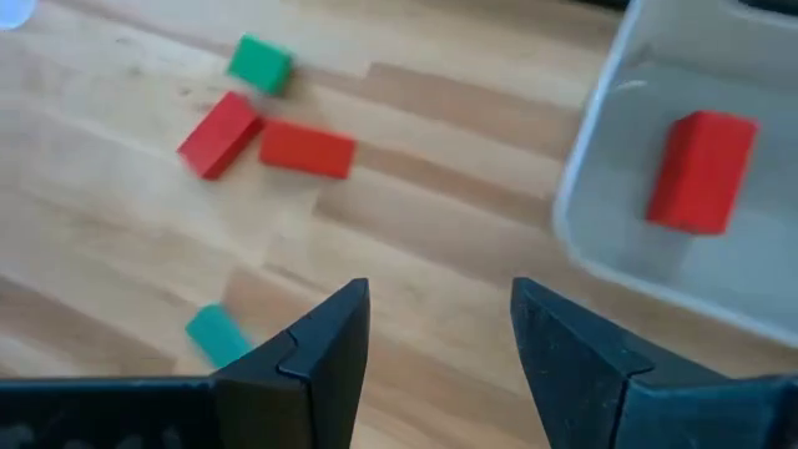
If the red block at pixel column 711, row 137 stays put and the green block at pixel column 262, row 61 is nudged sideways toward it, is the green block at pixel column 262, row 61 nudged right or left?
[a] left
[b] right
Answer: [b]
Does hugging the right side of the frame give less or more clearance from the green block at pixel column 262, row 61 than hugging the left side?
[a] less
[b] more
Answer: [b]
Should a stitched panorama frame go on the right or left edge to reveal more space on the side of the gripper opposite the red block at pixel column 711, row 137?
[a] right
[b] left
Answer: [b]
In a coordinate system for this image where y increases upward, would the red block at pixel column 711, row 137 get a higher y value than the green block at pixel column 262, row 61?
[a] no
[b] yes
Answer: [a]
